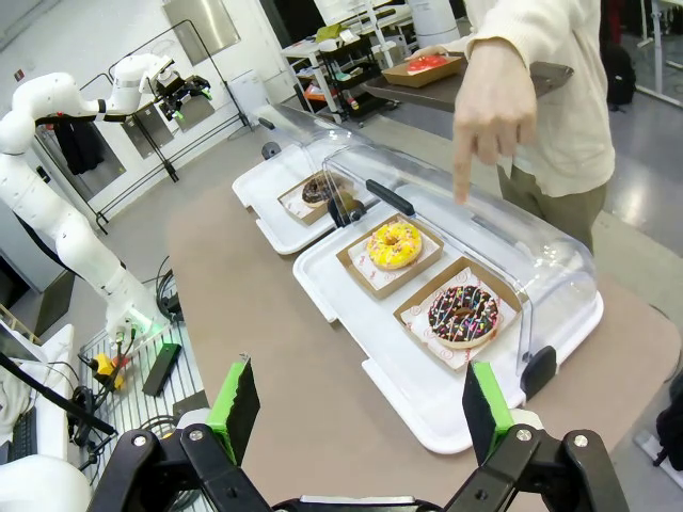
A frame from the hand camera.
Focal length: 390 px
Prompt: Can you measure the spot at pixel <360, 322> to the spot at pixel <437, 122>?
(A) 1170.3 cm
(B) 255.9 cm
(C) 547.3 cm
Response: (B) 255.9 cm

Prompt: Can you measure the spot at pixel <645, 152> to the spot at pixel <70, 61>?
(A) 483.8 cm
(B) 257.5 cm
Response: (A) 483.8 cm

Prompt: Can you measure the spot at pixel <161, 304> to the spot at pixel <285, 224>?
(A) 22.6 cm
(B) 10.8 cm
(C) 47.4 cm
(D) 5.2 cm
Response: (C) 47.4 cm

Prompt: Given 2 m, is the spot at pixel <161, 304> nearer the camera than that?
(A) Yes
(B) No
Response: (A) Yes

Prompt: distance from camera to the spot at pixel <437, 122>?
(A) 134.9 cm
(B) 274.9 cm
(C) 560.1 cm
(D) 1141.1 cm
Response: (B) 274.9 cm

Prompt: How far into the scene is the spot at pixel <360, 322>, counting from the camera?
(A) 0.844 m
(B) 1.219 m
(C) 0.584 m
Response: (C) 0.584 m

